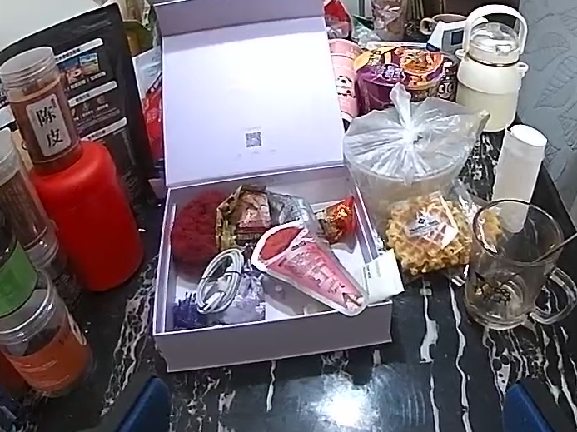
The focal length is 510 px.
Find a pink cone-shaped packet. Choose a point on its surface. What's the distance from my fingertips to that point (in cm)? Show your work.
Where the fingertips would meet: pixel (330, 375), depth: about 13.1 cm
Pink cone-shaped packet: pixel (299, 259), depth: about 50.5 cm
Ahead = object depth - fingertip depth = 50.5 - 13.1 = 37.4 cm
Right of the fingertips: about -3.1 cm
Down from the fingertips: about -1.8 cm
Distance = sqrt(ahead^2 + right^2 + down^2) = sqrt(37.4^2 + (-3.1)^2 + (-1.8)^2) = 37.6 cm
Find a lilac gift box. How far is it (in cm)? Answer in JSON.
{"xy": [248, 75], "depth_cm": 62.7}
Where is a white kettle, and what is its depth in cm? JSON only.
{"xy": [493, 71], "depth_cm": 68.4}
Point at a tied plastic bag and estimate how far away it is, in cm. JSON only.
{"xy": [405, 150], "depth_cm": 56.1}
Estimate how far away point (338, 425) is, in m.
0.432
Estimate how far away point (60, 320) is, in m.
0.422
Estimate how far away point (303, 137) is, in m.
0.613
